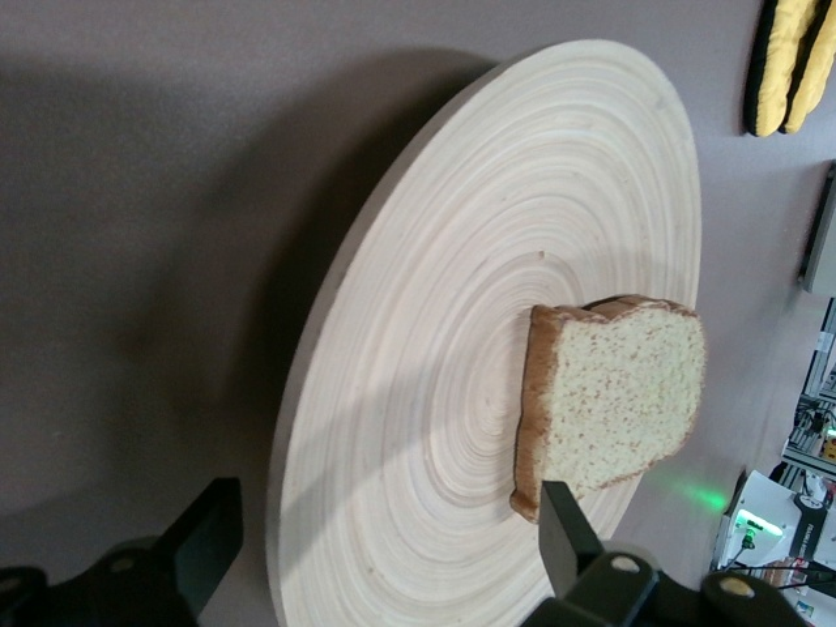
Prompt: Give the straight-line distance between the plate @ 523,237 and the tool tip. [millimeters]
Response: The gap is 129 millimeters.

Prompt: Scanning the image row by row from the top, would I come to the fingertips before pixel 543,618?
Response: Yes.

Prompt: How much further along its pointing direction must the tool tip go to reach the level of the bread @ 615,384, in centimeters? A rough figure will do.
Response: It's 12 centimeters.

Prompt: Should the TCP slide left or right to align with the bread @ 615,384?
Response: Should be right.

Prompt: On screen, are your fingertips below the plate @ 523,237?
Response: Yes.

